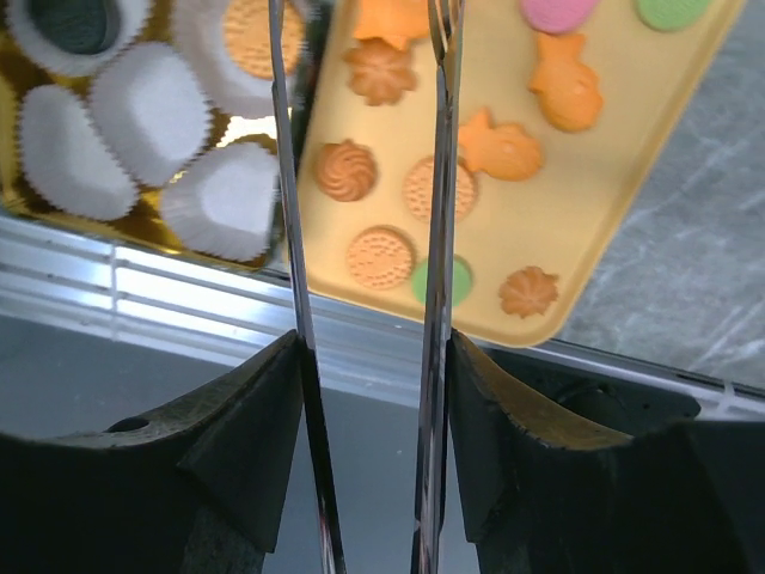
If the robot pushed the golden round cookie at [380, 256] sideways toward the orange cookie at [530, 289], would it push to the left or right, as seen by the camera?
Right.

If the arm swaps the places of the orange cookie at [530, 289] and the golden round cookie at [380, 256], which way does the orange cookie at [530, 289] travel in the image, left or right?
Left.

